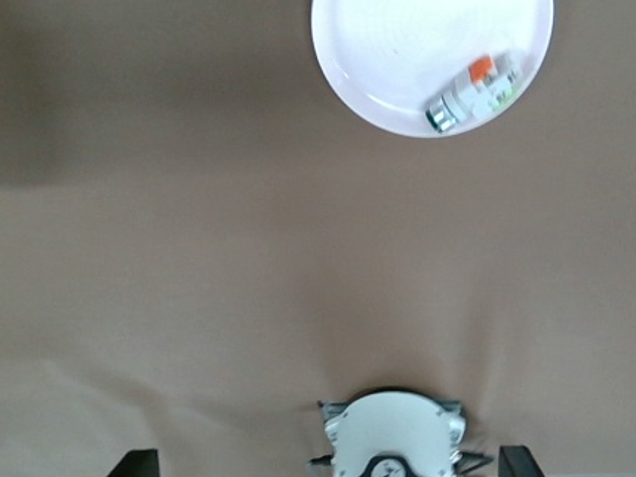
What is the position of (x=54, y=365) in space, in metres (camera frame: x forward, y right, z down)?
(0.782, -0.346, 0.168)

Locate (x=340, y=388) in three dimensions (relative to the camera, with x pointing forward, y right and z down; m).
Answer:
(0.747, 0.030, 0.197)

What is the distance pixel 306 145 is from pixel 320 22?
0.118 m

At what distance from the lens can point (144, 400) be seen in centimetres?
81.2

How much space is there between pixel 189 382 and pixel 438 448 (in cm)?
33.6

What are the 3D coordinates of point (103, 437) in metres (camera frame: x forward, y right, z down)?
(0.883, -0.321, 0.300)

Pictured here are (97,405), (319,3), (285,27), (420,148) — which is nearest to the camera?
(319,3)

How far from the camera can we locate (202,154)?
0.554 metres

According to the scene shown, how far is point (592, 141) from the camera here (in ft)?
1.622

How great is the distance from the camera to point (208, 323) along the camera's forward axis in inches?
27.44

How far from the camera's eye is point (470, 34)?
45.1 cm

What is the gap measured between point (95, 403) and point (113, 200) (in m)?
0.370

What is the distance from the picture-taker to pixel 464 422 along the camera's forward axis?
763mm

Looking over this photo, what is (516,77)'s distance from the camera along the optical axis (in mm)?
441

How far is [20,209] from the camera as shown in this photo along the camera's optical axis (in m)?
0.622

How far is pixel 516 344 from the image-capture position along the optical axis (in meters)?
0.662

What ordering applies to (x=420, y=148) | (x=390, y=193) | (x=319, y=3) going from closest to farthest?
(x=319, y=3), (x=420, y=148), (x=390, y=193)

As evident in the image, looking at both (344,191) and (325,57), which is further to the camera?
(344,191)

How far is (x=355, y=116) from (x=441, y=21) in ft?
0.358

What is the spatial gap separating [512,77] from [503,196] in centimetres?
13.7

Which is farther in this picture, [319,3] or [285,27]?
[285,27]

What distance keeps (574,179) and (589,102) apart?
77mm

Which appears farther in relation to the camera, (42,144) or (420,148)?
(42,144)
